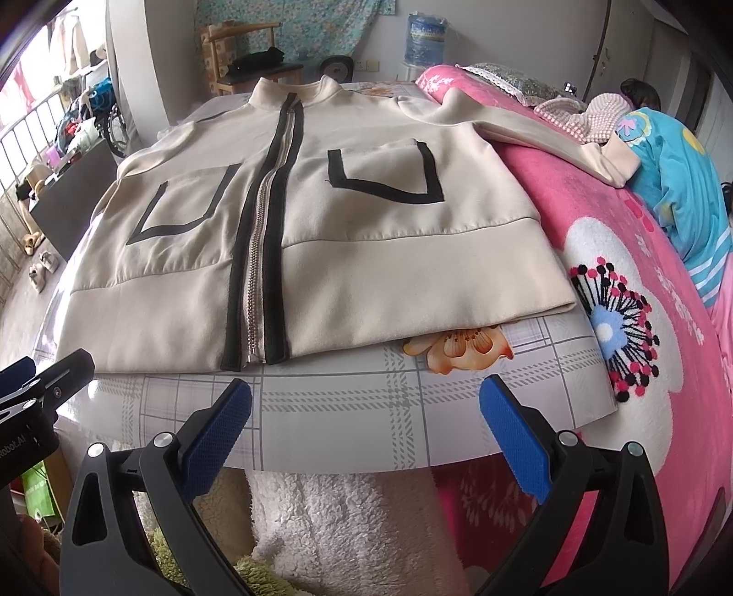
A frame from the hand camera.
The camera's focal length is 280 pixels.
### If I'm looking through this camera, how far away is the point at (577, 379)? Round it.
approx. 15 centimetres

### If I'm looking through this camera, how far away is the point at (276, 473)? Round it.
approx. 14 centimetres

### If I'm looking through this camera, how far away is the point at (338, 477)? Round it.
approx. 14 centimetres

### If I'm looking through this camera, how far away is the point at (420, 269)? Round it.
approx. 21 centimetres

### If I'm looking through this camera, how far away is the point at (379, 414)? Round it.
approx. 16 centimetres

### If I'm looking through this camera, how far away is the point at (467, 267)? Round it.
approx. 21 centimetres

